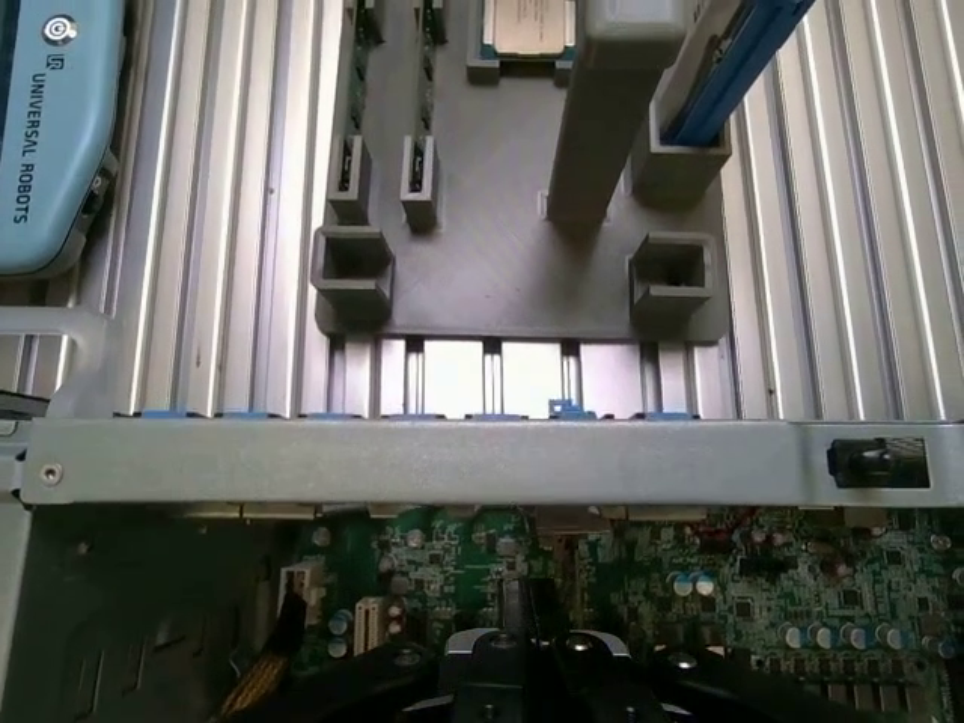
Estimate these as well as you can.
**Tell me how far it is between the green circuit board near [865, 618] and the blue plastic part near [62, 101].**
Approximately 44.1cm

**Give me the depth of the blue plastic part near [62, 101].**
Approximately 28.9cm

